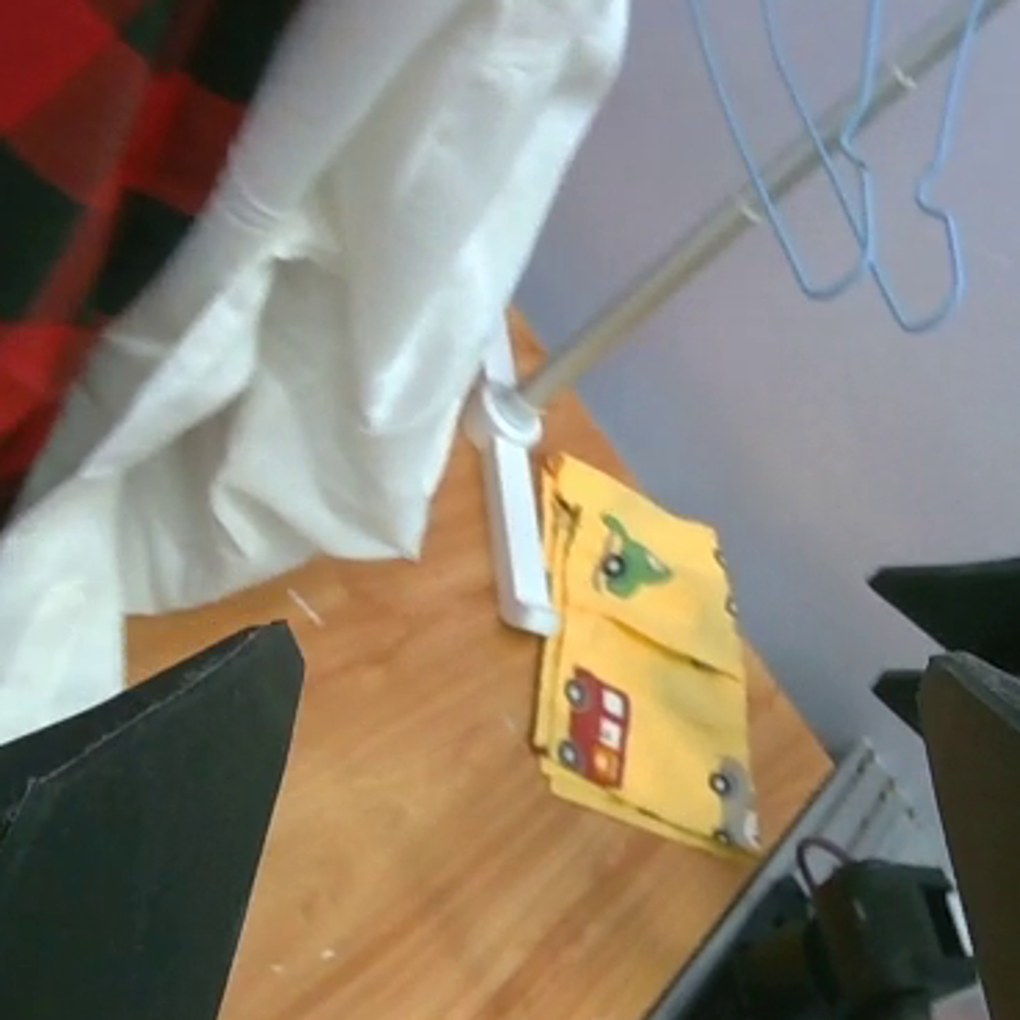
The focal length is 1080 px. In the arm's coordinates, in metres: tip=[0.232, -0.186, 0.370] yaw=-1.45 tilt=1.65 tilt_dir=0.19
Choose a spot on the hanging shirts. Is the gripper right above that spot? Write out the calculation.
Hanging shirts: pixel (371, 266)
Where the gripper would land: below the image
Gap right in the image ≈ -0.015 m
Gap up in the image ≈ 0.236 m
Image right, in the arm's axes = (cos(yaw), sin(yaw)) = (cos(-1.45), sin(-1.45)) = (0.121, -0.993)
Image up, in the arm's axes = (-sin(yaw), cos(yaw)) = (0.993, 0.121)
Move = gap right × image right + gap up × image up = -0.015 × (0.121, -0.993) + 0.236 × (0.993, 0.121) = (0.233, 0.043) m
Target = tip + move = (0.232, -0.186) + (0.233, 0.043) = (0.465, -0.143) m
Distance to move = √(0.233² + 0.043²) = 0.237 m
Lined up (within 0.02 m)? 0.237 ≥ 0.02, so no
